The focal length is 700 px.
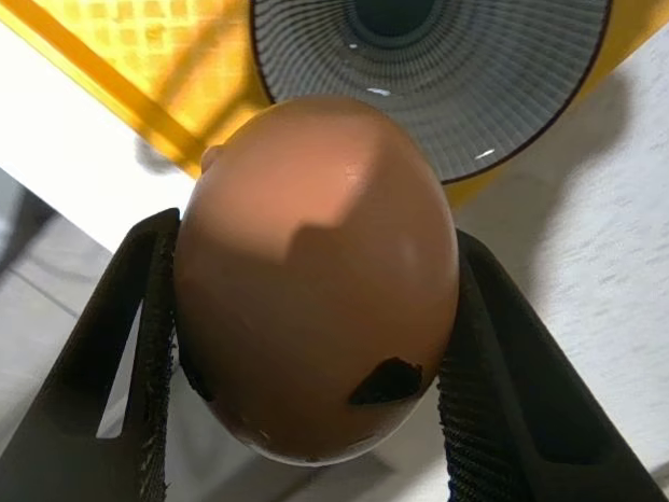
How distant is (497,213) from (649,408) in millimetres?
149

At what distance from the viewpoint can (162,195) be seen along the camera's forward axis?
30.5 cm

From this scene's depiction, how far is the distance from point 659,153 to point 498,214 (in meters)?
0.067

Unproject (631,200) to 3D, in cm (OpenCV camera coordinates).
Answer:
(12.4, -2.1, 31.5)

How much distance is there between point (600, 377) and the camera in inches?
14.28

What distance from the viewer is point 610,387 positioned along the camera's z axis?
36.7 cm

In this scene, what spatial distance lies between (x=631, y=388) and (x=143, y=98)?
0.278m

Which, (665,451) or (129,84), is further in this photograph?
(665,451)

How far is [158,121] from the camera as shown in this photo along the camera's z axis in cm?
27.9

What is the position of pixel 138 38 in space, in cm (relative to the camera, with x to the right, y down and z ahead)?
(-7.9, -8.5, 27.0)

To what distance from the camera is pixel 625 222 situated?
32.0 cm

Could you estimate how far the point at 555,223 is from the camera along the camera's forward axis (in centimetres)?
31.7

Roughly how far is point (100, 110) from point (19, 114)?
0.035 m

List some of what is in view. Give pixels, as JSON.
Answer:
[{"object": "egg", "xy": [317, 279]}]

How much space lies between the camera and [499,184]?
1.012 ft

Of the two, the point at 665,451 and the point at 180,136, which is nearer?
the point at 180,136

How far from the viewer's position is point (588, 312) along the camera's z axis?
1.119 ft
